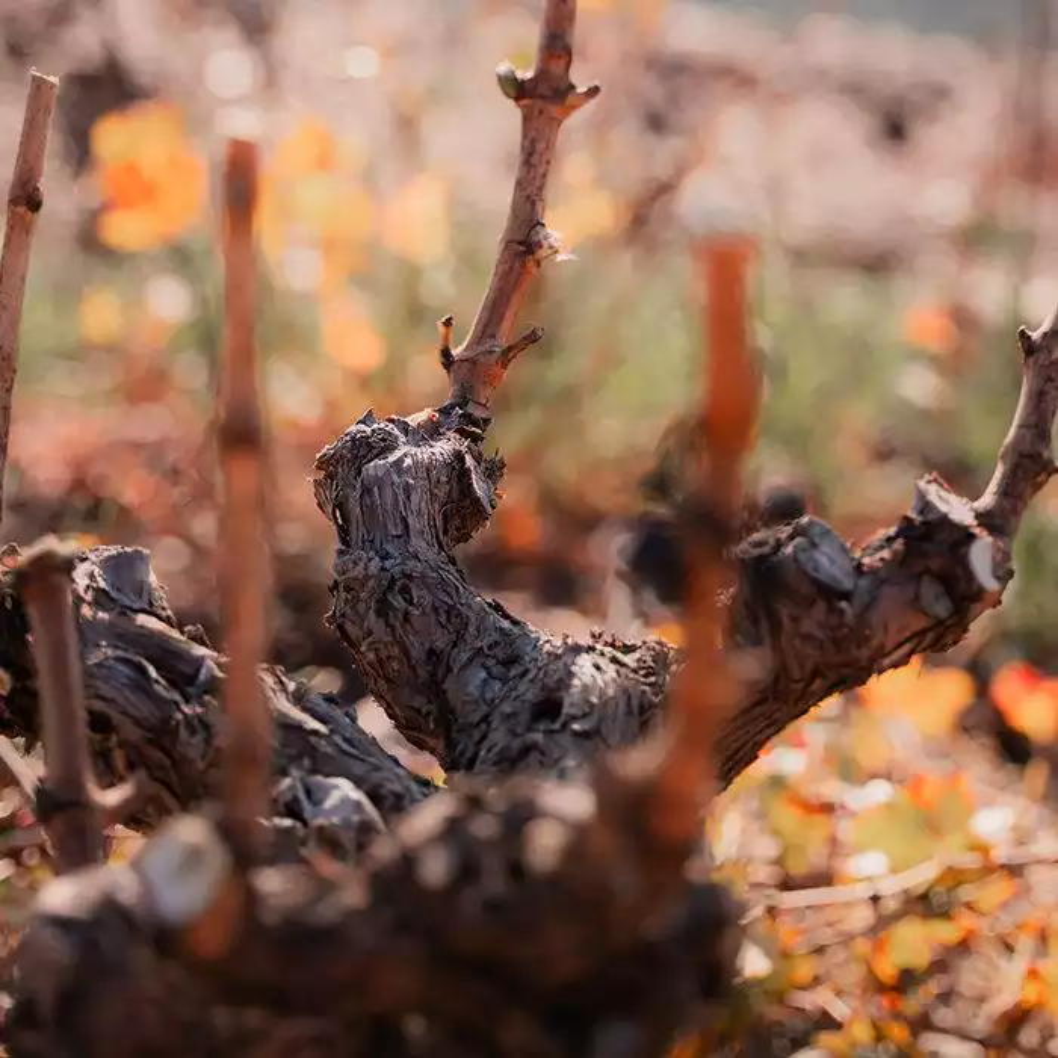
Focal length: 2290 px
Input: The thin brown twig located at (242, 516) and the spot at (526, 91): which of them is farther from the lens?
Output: spot at (526, 91)
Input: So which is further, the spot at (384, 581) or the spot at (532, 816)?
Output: spot at (384, 581)
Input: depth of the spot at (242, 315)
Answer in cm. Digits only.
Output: 44.4
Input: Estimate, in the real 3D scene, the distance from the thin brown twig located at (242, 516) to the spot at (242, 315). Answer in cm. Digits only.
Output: 3.9
